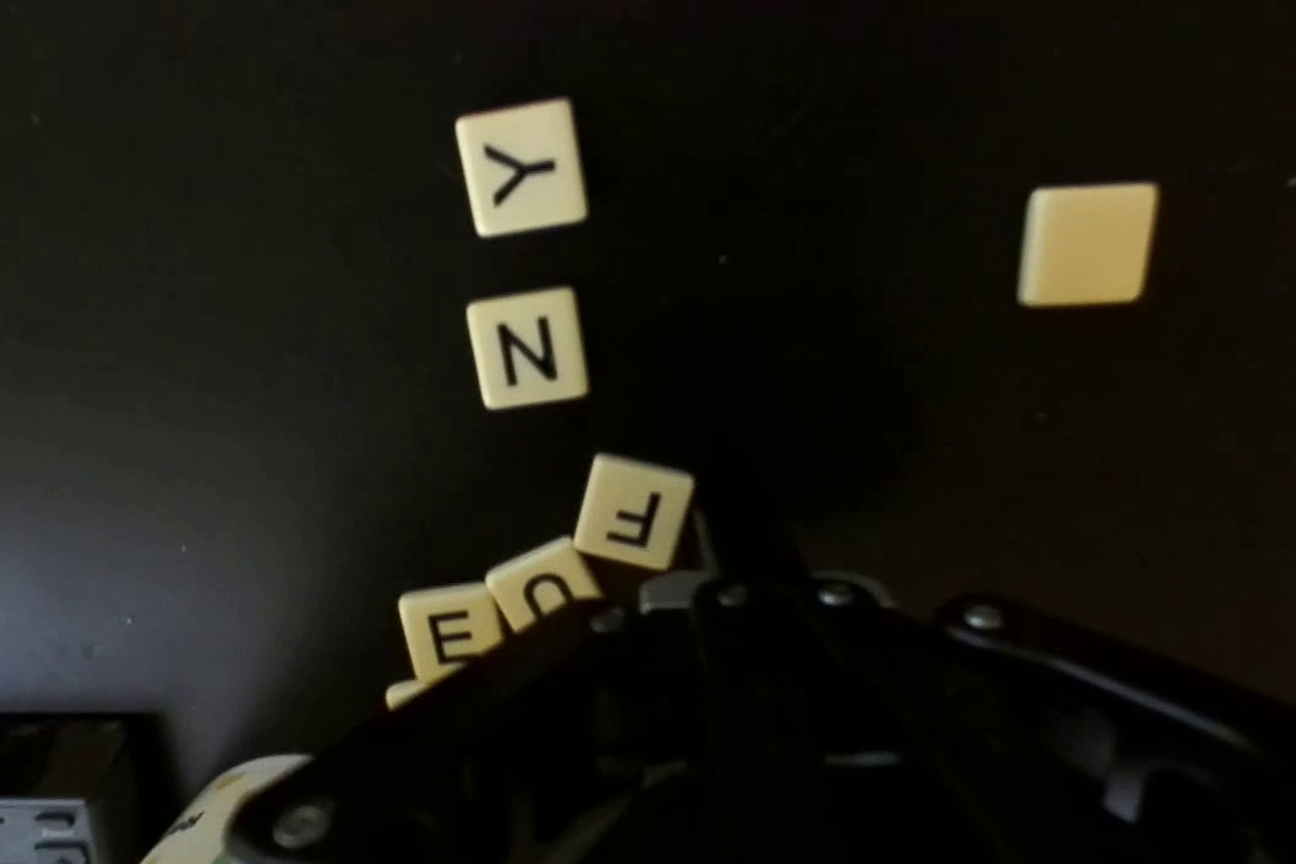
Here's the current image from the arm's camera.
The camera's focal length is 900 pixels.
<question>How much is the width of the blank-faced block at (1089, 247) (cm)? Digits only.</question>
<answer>2.1</answer>
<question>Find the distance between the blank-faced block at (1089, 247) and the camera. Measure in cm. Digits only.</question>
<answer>15.0</answer>
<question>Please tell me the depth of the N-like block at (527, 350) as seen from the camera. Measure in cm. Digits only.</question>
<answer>16.0</answer>
